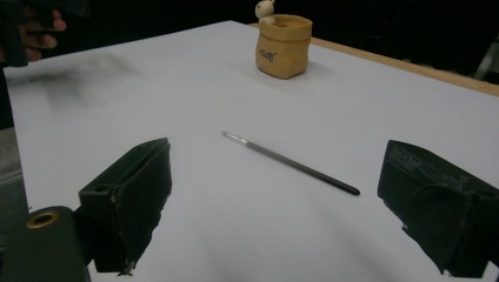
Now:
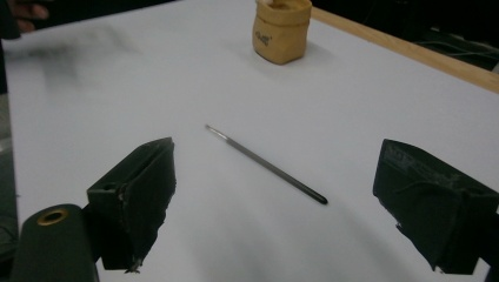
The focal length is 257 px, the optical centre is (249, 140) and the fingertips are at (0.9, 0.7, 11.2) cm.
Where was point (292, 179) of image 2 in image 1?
[318, 173]
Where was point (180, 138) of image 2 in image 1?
[193, 143]
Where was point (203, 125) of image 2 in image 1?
[219, 132]
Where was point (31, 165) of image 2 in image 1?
[40, 176]
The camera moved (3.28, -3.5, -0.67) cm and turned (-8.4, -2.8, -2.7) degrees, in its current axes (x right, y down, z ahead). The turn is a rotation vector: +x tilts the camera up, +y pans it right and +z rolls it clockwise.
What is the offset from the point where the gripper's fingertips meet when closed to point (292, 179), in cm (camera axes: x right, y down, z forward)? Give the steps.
Match in image 1: (318, 173)
Lens distortion: small
Corrected for the turn = (318, 173) rotated by (8.4, 2.8, 2.7) degrees = (330, 139)
Disparity in y = 139 − 179 = -40 px
Pixels from centre = 139 − 140 = -1 px
Depth = (focal length × move down − pixels from centre × move ahead) / disparity = (257 × (-3.5) − (-1) × (-0.67)) / (-40) = (-899.5 − 0.67) / (-40) = -900.17 / (-40) = 22.5 cm
Right of the camera = (x − centre x) × depth / focal length = (292 − 249) × 22.5 / 257 = 3.8 cm
Down from the camera = (y − centre y) × depth / focal length = (179 − 140) × 22.5 / 257 = 3.4 cm
From the fingertips = (right, down, depth) − fingertips = (3.8, 3.4, 22.5) − (0.9, 0.7, 11.2) = (2.9, 2.7, 11.3) cm
If I closed now, would that point be between the fingertips? no
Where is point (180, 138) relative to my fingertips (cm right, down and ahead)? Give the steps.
Match in image 1: (193, 143)
Lens distortion: small
Corrected for the turn = (193, 143) rotated by (8.4, 2.8, 2.7) degrees = (206, 103)
Disparity in y = 103 − 138 = -35 px
Pixels from centre = 103 − 140 = -37 px
Depth = (focal length × move down − pixels from centre × move ahead) / disparity = (257 × (-3.5) − (-37) × (-0.67)) / (-35) = (-899.5 − 24.79) / (-35) = -924.29 / (-35) = 26.4 cm
Right of the camera = (x − centre x) × depth / focal length = (180 − 249) × 26.4 / 257 = -7.1 cm
Down from the camera = (y − centre y) × depth / focal length = (138 − 140) × 26.4 / 257 = -0.2 cm
From the fingertips = (right, down, depth) − fingertips = (-7.1, -0.2, 26.4) − (0.9, 0.7, 11.2) = (-8.0, -0.9, 15.2) cm
If I closed now, would that point be between the fingertips? no
